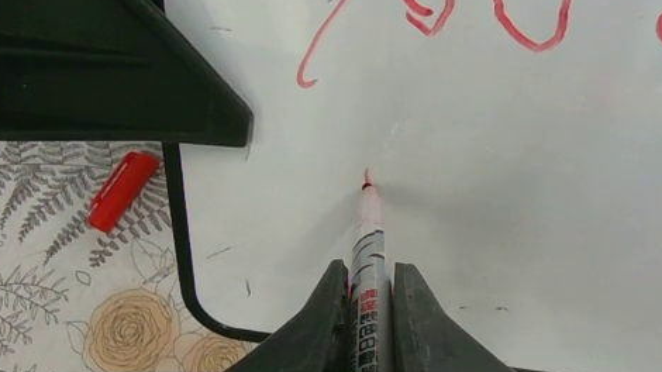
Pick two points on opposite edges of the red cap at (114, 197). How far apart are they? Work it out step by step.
True span ≈ 4.2 cm
Edge pixels: (93, 227), (148, 153)
Span in pixels = √((148 - 93)² + (227 - 153)²) = 92 px
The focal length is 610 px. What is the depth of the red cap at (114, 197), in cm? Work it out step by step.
Distance = focal length × true span / span in pixels = 610 × 4.2 / 92 = 27.8 cm
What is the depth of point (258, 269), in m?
0.23
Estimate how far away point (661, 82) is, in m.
0.18
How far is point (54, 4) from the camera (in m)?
0.16
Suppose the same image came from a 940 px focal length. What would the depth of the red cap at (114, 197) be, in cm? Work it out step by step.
Distance = focal length × true span / span in pixels = 940 × 4.2 / 92 = 42.9 cm
